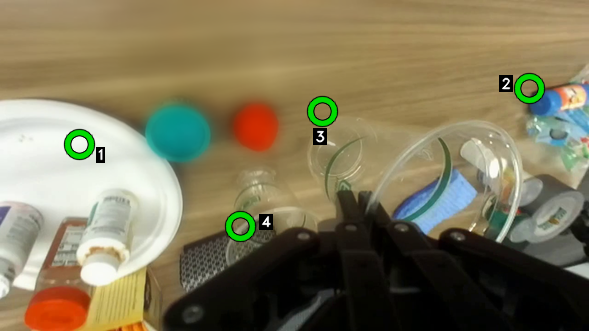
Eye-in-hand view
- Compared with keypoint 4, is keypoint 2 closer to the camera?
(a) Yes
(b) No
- b
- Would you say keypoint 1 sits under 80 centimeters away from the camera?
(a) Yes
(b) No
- a
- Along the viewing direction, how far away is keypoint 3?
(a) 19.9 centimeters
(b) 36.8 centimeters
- b
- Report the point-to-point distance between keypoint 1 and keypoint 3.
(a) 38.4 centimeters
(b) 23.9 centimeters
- b
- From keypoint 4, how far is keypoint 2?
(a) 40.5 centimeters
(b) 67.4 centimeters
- a
